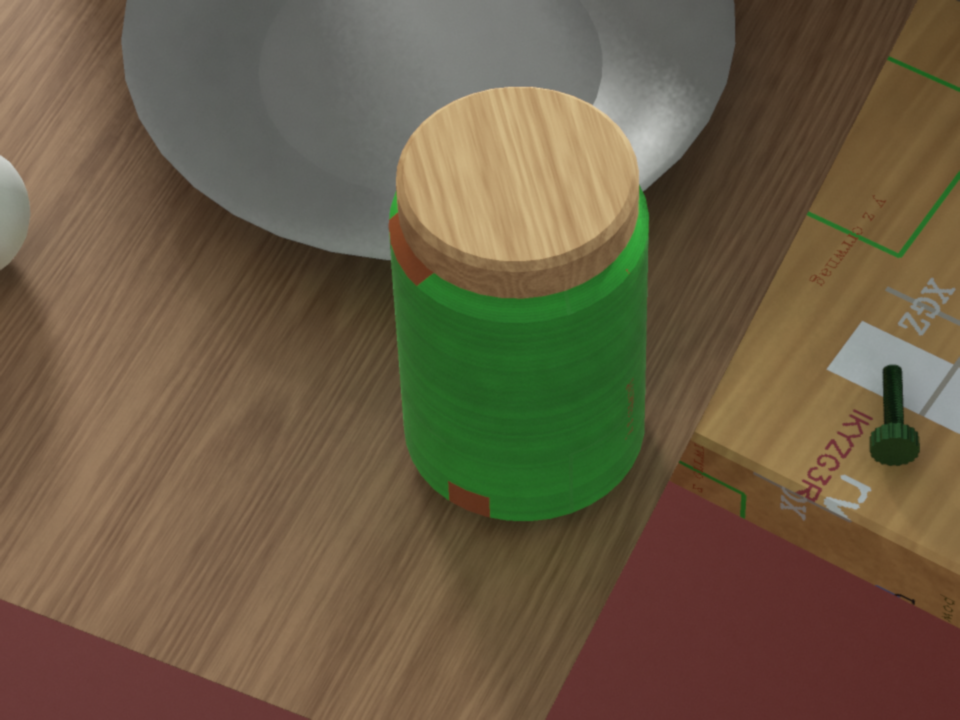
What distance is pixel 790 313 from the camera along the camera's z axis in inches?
39.45

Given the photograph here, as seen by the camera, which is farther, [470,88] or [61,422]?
[470,88]

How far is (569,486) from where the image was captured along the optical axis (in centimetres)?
94.1

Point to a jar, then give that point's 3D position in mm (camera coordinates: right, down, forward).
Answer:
(520,302), at (11, -15, 877)

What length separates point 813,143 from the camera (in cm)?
104.2

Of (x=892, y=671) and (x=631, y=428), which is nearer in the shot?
(x=631, y=428)

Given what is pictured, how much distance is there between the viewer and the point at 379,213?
1017 mm

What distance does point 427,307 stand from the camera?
88.9cm

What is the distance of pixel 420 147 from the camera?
890 mm

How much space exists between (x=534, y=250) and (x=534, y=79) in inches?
7.83

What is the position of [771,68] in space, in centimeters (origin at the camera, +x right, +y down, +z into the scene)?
(9.3, -9.3, 106.2)

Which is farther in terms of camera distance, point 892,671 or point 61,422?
point 892,671

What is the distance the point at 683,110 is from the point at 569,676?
0.649m

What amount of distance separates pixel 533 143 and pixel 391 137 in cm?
16.0

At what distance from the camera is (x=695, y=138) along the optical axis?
1014 mm

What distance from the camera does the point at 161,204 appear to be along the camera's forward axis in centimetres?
103.4

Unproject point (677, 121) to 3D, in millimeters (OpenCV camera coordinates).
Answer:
(61, -73, 1024)

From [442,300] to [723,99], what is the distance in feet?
0.670
